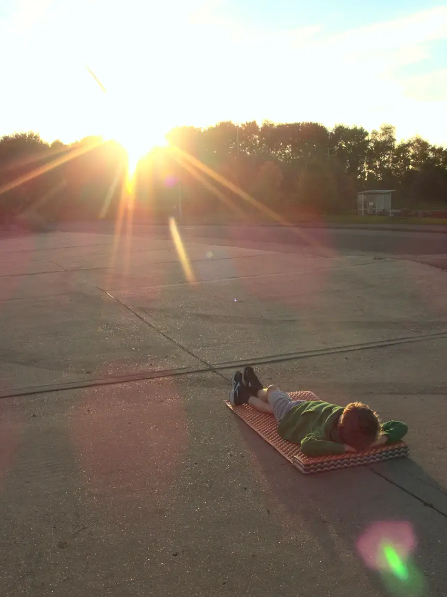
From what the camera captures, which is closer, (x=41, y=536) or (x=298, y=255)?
(x=41, y=536)

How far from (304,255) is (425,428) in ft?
37.1

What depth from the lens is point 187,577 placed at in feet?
10.3

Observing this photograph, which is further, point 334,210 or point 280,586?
point 334,210

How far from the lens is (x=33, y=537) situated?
3.54 metres

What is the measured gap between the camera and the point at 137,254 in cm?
1724

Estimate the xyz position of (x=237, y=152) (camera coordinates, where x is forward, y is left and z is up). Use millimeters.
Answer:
(70050, -1419, 14327)

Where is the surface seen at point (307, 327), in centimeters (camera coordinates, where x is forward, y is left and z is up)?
(843, -99, -34)

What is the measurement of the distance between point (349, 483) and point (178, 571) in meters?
1.28

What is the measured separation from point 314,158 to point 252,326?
173 ft

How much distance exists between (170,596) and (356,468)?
5.34 feet

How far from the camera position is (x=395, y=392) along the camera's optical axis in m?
5.81

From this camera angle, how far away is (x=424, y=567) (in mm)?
3155

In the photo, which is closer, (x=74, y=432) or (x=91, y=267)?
(x=74, y=432)

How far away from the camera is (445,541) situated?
337 cm

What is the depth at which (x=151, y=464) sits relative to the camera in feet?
14.5

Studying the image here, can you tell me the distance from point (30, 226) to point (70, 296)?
88.2 ft

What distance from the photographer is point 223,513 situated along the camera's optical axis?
3.74 metres

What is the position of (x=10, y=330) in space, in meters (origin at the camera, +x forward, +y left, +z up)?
(8.63, 2.56, -0.38)

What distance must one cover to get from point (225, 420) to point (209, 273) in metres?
8.07

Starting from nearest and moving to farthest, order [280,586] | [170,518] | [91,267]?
[280,586], [170,518], [91,267]

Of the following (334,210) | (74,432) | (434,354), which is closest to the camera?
(74,432)

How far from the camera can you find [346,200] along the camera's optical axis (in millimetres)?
56500
